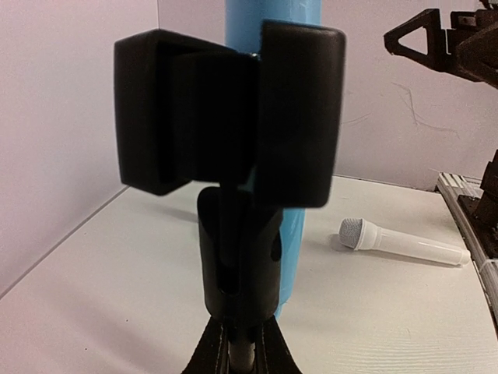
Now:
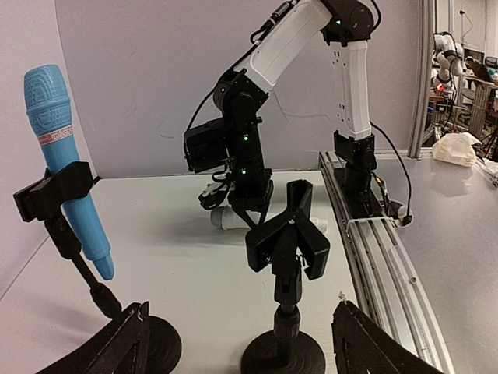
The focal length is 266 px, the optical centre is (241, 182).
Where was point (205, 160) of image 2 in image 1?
moved
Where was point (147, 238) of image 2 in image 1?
hidden
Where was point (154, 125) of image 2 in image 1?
hidden
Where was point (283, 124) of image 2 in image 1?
[411, 131]
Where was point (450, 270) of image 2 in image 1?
out of view
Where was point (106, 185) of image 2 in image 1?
hidden
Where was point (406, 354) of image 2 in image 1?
on the gripper
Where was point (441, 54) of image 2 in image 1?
out of view
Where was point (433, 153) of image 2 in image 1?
out of view
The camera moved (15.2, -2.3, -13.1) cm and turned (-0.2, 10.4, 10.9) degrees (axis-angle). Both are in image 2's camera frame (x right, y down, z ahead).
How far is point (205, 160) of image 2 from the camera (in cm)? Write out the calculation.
Match in image 1: it moved, so can't triangulate
Depth by eye ≈ 40.7 cm
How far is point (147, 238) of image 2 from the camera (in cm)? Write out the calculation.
Match in image 1: hidden, so can't triangulate
Depth by eye ≈ 53.8 cm
